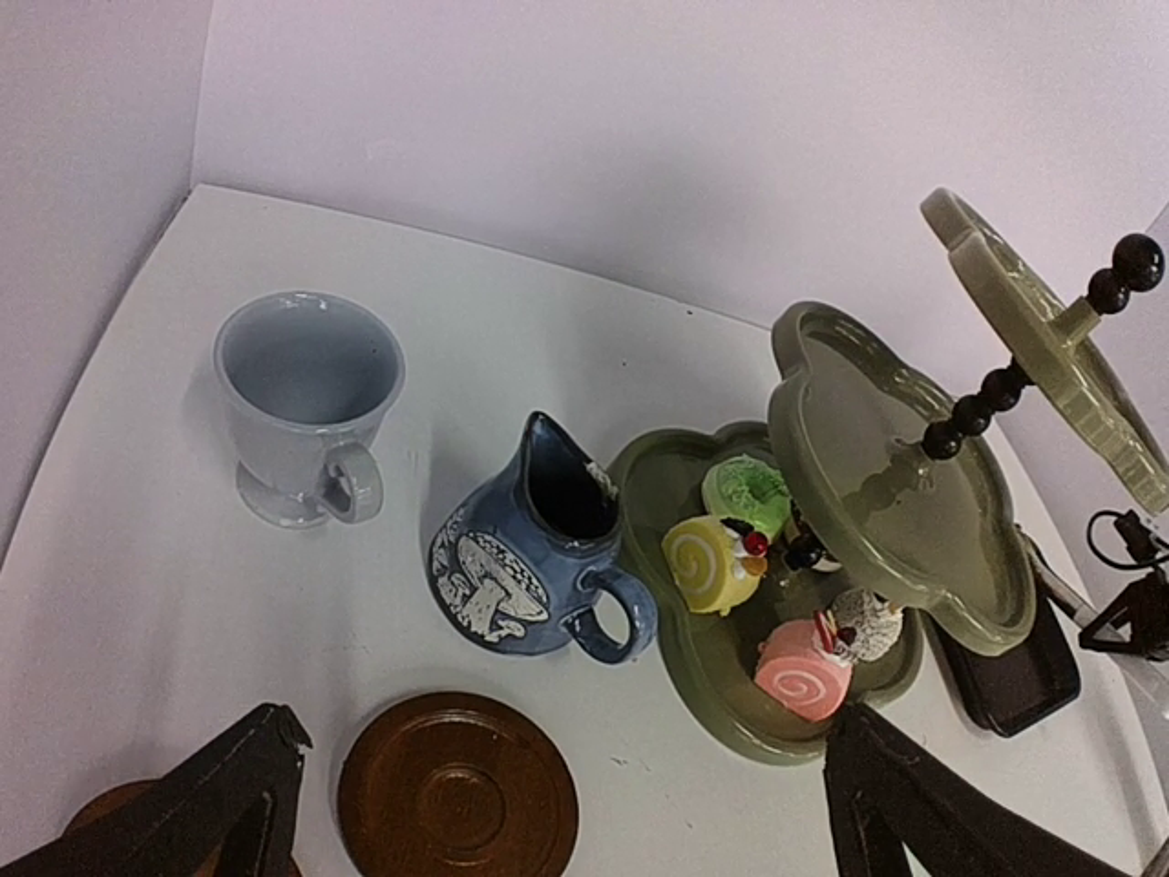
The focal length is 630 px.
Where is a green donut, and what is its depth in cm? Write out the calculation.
Position in the image: (744, 488)
Edges: (707, 475), (789, 511)
Apparent size = √((789 − 707)² + (511 − 475)²) = 90 px
True size ≈ 6.4 cm
Distance = focal length × true size ÷ apparent size = 630 × 6.4 ÷ 90 = 44.8 cm
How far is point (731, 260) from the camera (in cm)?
61.3
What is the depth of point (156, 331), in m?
0.339
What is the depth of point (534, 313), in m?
0.509
